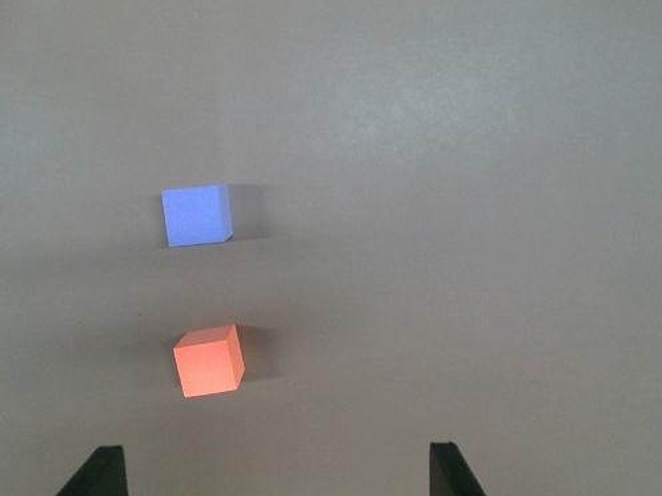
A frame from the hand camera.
Input: Do you know how far the fingertips are from the blue block at (197, 216)? (Unit: centimetres)
Output: 40.6 centimetres
Input: teleop check: sideways distance from claw to the orange block at (209, 359)? (Unit: centimetres)
Output: Left: 10.0 centimetres
Input: Given the gripper's current pointing direction, how far ahead of the fingertips is the orange block at (209, 359)? (Unit: centimetres)
Output: 40.5 centimetres
